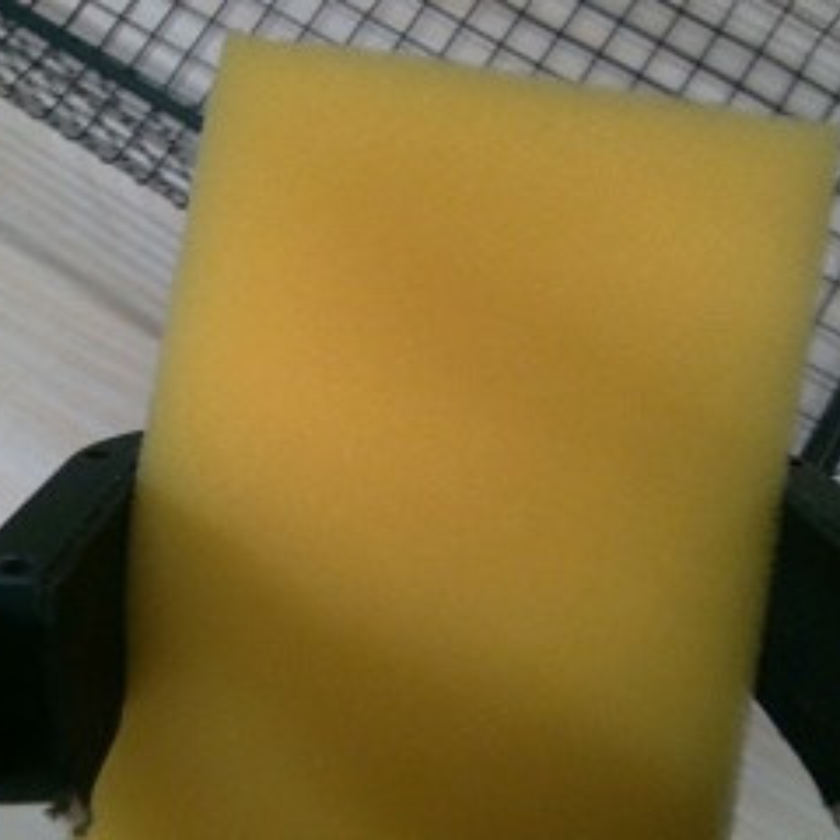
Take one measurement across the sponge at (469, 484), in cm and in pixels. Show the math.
Actual size ≈ 6.6 cm
Endpoints: (148, 432), (776, 534)
Size in pixels = sqrt((776 - 148)^2 + (534 - 432)^2) = 636 px
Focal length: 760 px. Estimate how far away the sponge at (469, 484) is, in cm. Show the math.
Distance from the camera = focal length * actual size / size in pixels = 760 * 6.6 / 636 = 7.9 cm
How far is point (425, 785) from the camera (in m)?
0.079
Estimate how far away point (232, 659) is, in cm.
8.0
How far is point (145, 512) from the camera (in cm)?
8.1
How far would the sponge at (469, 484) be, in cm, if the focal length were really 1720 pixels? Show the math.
Distance from the camera = focal length * actual size / size in pixels = 1720 * 6.6 / 636 = 17.8 cm
